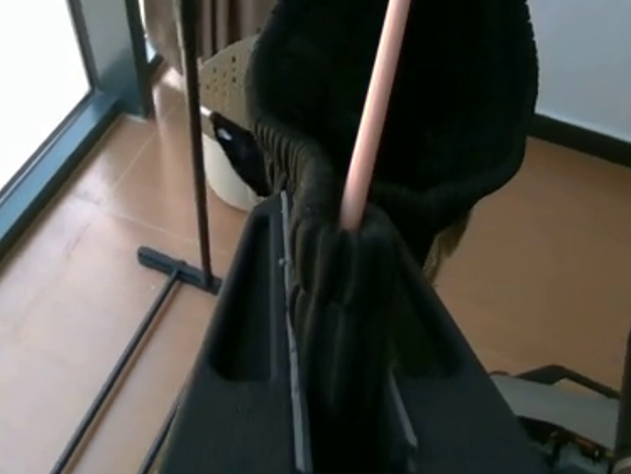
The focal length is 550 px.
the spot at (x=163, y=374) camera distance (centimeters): 125.7
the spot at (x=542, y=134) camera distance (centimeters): 179.1
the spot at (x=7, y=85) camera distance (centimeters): 134.7
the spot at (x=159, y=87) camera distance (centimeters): 178.0
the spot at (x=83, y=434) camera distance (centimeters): 116.6
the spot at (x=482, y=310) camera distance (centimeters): 144.1
